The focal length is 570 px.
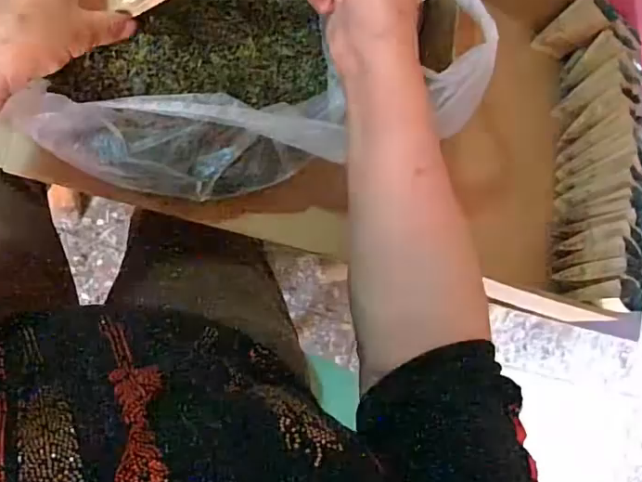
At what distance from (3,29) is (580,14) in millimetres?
574

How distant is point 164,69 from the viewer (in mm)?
352

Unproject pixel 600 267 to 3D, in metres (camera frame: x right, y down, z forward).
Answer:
(0.281, 0.032, 0.518)

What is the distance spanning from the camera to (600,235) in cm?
53.2

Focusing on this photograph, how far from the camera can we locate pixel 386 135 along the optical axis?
33.1 centimetres

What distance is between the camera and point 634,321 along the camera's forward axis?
0.634 metres

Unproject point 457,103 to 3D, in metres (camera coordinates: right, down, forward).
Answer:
(0.093, -0.087, 0.364)

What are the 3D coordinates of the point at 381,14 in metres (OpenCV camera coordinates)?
(0.038, -0.124, 0.302)

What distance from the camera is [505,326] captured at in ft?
4.213

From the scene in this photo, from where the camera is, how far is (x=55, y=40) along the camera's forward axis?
27.2 cm

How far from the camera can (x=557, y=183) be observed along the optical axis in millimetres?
610

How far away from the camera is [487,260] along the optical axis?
0.663 m

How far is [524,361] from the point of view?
51.22 inches
